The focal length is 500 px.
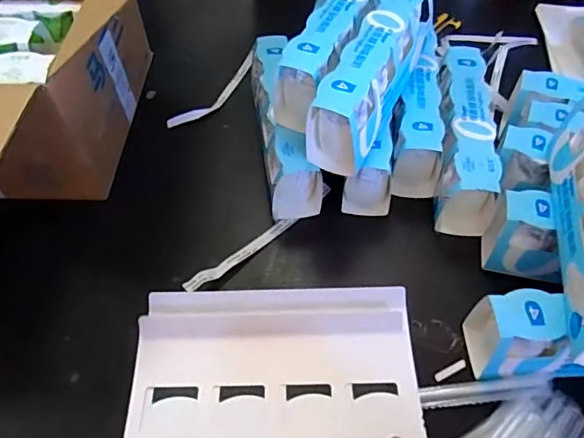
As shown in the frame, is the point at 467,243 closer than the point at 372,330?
No

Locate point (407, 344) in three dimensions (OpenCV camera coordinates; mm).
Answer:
(116, 127, 508)

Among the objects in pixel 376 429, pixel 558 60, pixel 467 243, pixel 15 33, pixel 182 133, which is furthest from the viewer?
pixel 558 60

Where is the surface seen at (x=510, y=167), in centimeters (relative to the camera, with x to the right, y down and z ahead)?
(28.2, -6.7, 64.3)

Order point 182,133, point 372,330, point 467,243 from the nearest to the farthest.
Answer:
point 372,330 < point 467,243 < point 182,133

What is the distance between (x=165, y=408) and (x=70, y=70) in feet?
1.284

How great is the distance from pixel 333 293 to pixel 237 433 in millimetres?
165

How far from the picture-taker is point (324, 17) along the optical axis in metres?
0.610

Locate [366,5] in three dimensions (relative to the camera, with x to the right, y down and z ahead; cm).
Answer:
(9.6, -27.4, 63.3)

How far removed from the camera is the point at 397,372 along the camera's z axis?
49.4 centimetres

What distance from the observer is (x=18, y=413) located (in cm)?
52.6

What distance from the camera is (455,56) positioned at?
0.720 meters

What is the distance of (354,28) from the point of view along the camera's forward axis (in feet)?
1.983

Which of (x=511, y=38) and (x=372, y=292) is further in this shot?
(x=511, y=38)

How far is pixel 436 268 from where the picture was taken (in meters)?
0.635

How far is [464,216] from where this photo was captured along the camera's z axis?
658mm

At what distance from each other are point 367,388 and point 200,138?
1.480 feet

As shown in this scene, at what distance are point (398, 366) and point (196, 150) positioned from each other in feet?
1.426

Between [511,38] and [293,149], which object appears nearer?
[293,149]

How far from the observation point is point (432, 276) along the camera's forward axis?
0.629 m

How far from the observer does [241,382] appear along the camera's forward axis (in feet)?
1.612

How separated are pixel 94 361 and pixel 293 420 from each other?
0.809 feet

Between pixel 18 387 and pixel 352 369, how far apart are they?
0.358 meters
